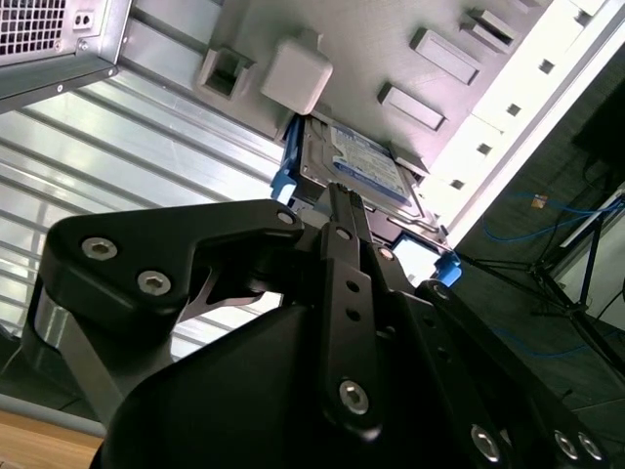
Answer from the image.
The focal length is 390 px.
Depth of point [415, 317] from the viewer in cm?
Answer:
9.3
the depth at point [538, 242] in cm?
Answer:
137.0
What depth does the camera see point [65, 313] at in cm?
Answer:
7.4
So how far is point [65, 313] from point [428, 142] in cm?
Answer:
32.2
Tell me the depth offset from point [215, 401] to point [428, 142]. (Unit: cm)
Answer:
28.1
